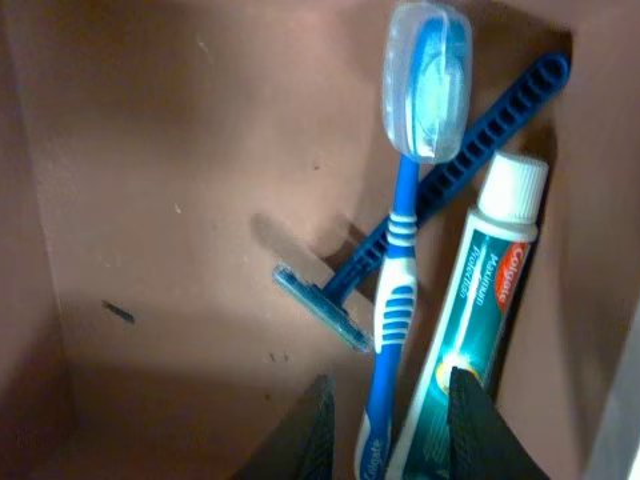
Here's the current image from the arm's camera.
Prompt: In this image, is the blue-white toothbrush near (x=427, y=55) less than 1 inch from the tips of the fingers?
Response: Nope

